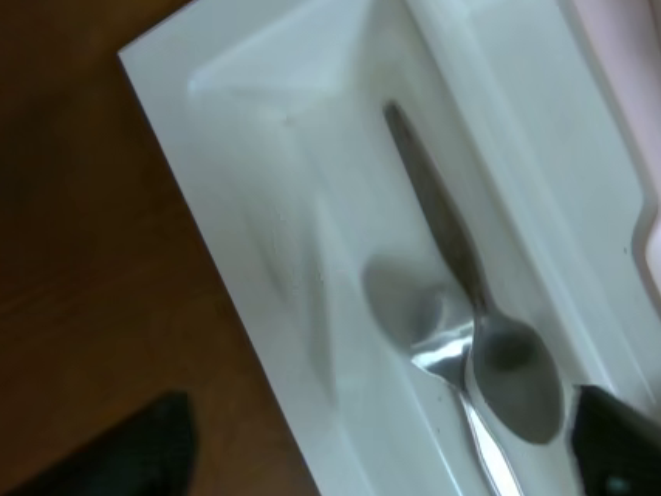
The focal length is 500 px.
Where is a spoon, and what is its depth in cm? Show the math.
Position in the image: (514, 372)
Edge pixels: (425, 149), (542, 443)
Size in pixels = sqrt((542 - 425)^2 + (443 - 149)^2) = 316 px
Physical size: about 11.1 cm
Depth = focal length * physical size / size in pixels = 500 * 11.1 / 316 = 17.6 cm
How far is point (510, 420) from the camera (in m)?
0.17
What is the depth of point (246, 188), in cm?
16.8
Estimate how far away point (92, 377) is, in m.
0.24
